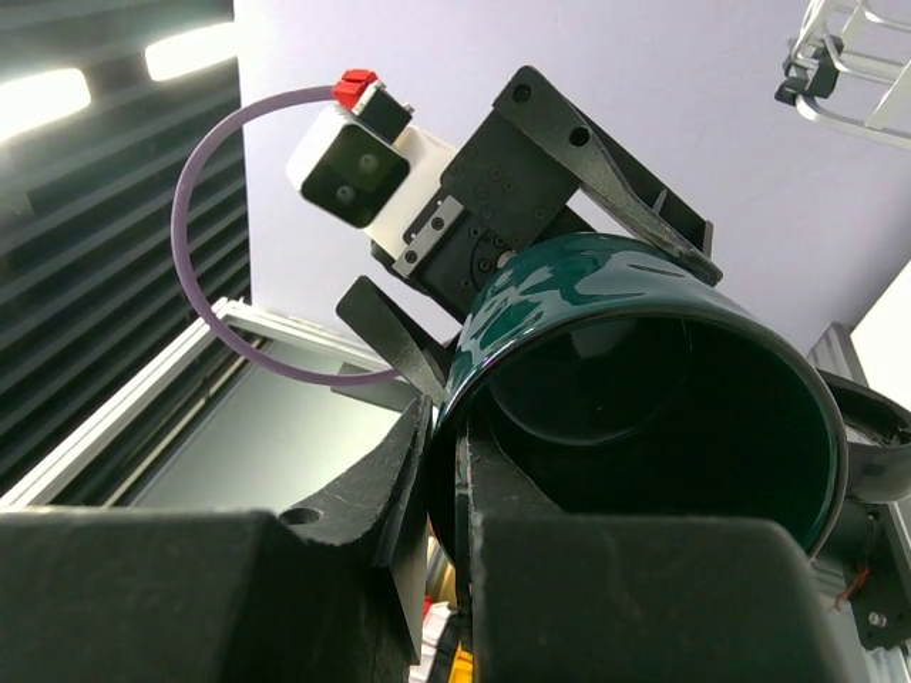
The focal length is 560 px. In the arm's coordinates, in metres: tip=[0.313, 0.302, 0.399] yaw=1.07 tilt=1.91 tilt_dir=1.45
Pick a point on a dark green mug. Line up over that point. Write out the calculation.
Dark green mug: at (628, 384)
Spot straight below the gripper: (796, 539)
Error right in the image ≈ 0.040 m (as if seen from straight overhead; perspective puts the point's pixel left of the landing spot)
Error up in the image ≈ 0.046 m
Image right, in the arm's axes = (cos(yaw), sin(yaw)) = (cos(1.07), sin(1.07)) = (0.480, 0.877)
Image up, in the arm's axes = (-sin(yaw), cos(yaw)) = (-0.877, 0.480)
Move = error right * image right + error up * image up = 0.040 * (0.480, 0.877) + 0.046 * (-0.877, 0.480) = (-0.021, 0.057) m
Target = tip + move = (0.313, 0.302) + (-0.021, 0.057) = (0.292, 0.359) m
Distance to move = sqrt((-0.021)^2 + 0.057^2) = 0.061 m
Lined up already (within 0.02 m)? 0.061 >= 0.02, so no
